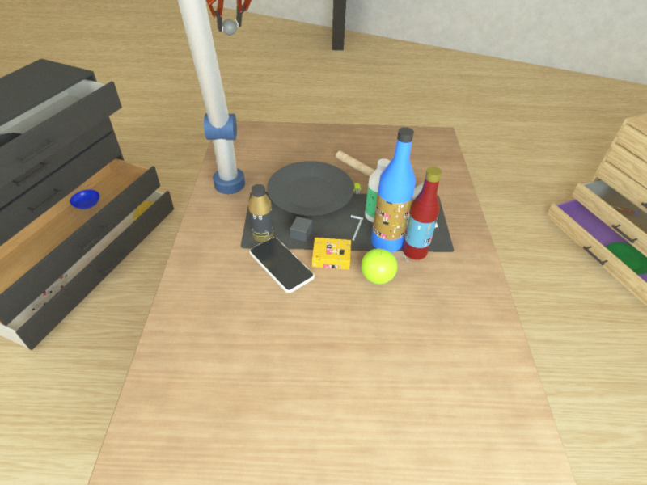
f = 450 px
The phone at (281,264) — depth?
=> Approx. 40.0 inches.
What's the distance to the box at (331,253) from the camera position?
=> Approx. 40.1 inches.
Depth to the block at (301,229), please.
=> Approx. 41.9 inches.
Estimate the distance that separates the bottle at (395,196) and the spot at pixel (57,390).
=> Approx. 50.2 inches.
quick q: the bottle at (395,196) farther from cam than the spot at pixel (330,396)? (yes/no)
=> Yes.
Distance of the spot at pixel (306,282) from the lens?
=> Approx. 38.9 inches.
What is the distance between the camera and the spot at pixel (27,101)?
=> Approx. 61.0 inches.
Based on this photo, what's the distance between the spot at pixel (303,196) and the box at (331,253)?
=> Approx. 9.4 inches.
